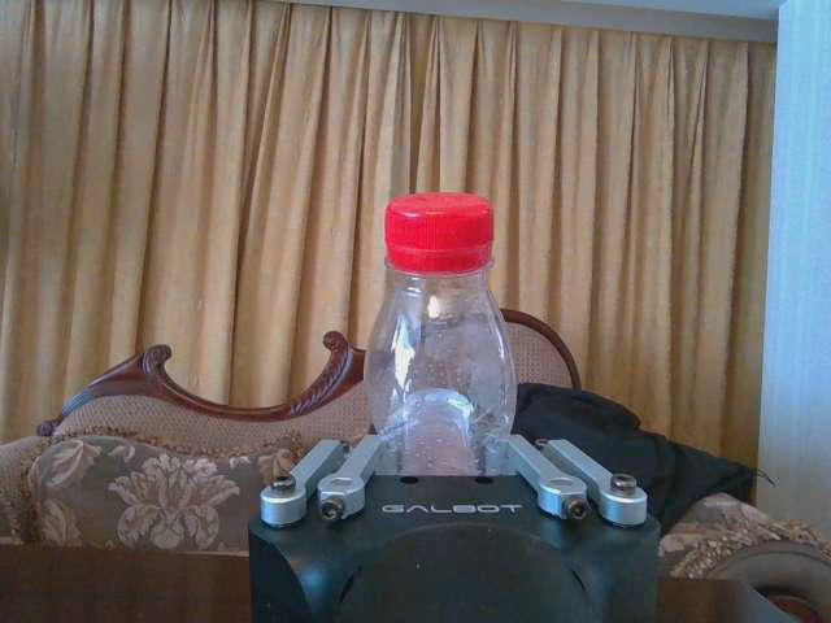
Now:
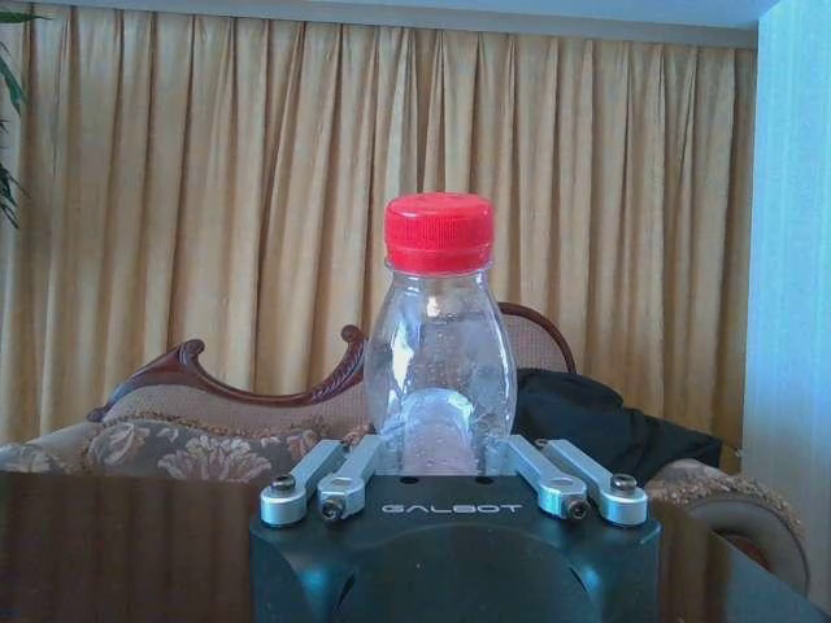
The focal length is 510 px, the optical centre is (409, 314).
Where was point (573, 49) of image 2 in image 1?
[577, 40]
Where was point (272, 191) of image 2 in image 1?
[252, 185]
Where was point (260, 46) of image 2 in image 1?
[242, 28]
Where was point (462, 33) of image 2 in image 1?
[460, 19]
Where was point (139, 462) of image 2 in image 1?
[87, 485]
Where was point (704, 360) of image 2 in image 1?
[713, 372]
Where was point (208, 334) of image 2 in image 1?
[180, 339]
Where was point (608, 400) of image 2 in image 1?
[621, 421]
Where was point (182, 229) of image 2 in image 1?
[154, 224]
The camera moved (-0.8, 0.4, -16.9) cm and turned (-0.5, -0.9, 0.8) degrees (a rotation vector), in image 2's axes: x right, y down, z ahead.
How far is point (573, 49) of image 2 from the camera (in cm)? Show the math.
In image 1: (577, 40)
Lens distortion: small
Without the rotation = (577, 40) rotated by (0.5, 0.9, -0.8) degrees = (583, 30)
Parallax in y = 30 - 49 = -19 px
Pixels from centre = 30 - 314 = -284 px
Depth = (focal length × move down - pixels from centre × move ahead) / parallax = (510 × 0.4 - (-284) × (-16.9)) / (-19) = (204 - 4799.6) / (-19) = -4595.6 / (-19) = 241.9 cm
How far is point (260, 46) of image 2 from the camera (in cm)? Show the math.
In image 1: (242, 28)
Lens distortion: small
Without the rotation = (242, 28) rotated by (0.5, 0.9, -0.8) degrees = (246, 26)
Parallax in y = 26 - 46 = -20 px
Pixels from centre = 26 - 314 = -288 px
Depth = (focal length × move down - pixels from centre × move ahead) / parallax = (510 × 0.4 - (-288) × (-16.9)) / (-20) = (204 - 4867.2) / (-20) = -4663.2 / (-20) = 233.2 cm
